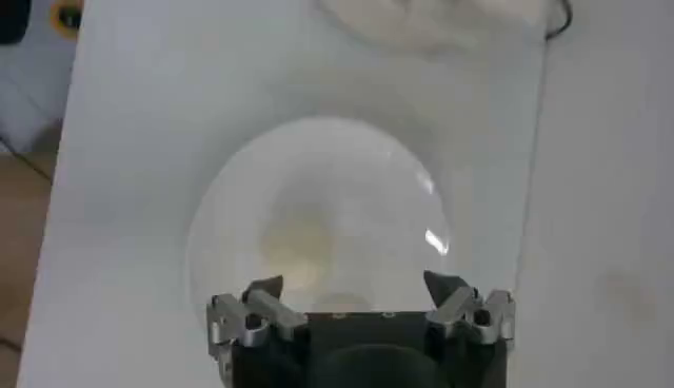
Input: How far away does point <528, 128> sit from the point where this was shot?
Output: Roughly 516mm.
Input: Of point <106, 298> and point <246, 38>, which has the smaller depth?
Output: Point <106, 298>.
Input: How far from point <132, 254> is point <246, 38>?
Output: Roughly 251mm.
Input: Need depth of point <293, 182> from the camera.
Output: Roughly 381mm.
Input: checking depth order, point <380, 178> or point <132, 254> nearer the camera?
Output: Point <132, 254>.
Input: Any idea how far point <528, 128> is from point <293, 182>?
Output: Roughly 374mm.
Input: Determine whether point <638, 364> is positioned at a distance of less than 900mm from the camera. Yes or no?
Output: Yes.
